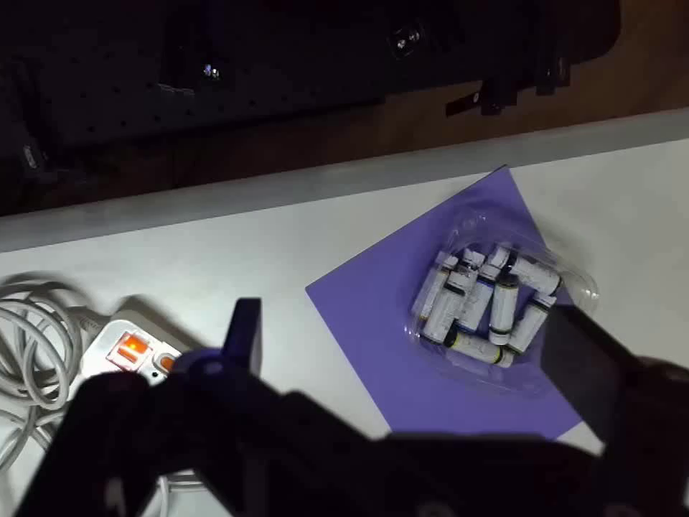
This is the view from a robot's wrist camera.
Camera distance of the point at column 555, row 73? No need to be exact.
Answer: 55 cm
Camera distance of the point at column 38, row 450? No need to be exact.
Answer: 54 cm
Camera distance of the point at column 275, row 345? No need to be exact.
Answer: 57 cm
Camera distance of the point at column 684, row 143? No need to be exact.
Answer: 64 cm
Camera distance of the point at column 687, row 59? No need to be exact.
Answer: 143 cm
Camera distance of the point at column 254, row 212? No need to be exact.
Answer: 55 cm
